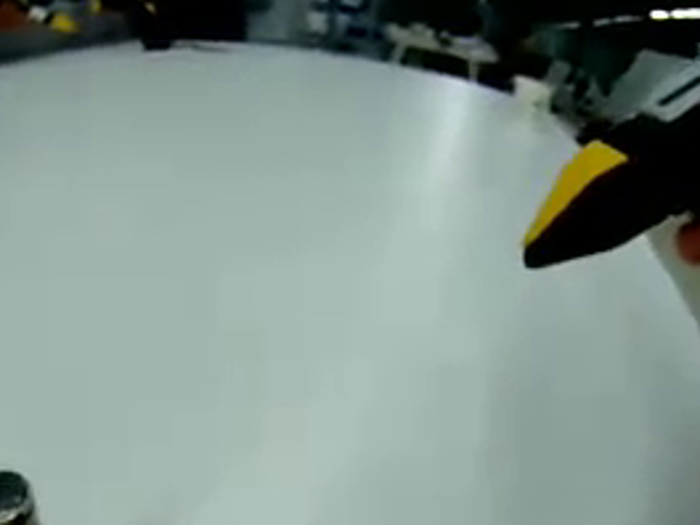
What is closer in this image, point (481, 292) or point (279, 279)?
point (279, 279)

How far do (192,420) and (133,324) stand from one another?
6.2cm

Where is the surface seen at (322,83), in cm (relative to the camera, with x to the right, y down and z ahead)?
(-3.2, -30.3, 92.4)

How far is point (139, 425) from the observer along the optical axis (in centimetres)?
16.7

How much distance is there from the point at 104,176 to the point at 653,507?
381 mm

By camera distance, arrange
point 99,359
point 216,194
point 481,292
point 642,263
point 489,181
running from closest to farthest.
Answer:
point 99,359
point 481,292
point 216,194
point 642,263
point 489,181

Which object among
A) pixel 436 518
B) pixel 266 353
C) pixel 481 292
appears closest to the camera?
pixel 436 518

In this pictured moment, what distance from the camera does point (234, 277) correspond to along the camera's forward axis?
0.266 meters

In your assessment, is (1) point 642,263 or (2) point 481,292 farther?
(1) point 642,263

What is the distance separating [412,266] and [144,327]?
0.505 ft

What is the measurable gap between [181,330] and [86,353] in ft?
0.133

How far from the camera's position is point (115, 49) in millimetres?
1266

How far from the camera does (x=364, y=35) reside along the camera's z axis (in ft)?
11.046

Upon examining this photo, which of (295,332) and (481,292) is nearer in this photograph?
(295,332)

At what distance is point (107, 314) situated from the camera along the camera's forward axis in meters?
0.221

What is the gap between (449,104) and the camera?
0.958m

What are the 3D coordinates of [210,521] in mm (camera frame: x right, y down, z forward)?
(-37, 71, 140)

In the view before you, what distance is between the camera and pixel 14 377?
0.174 meters

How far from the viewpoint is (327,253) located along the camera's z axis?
1.010 feet

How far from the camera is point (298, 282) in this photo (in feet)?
0.892

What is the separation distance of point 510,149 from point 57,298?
611 millimetres

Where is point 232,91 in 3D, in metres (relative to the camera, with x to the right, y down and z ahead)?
(-0.145, -0.238, 0.737)

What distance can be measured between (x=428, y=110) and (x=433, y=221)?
50.5cm
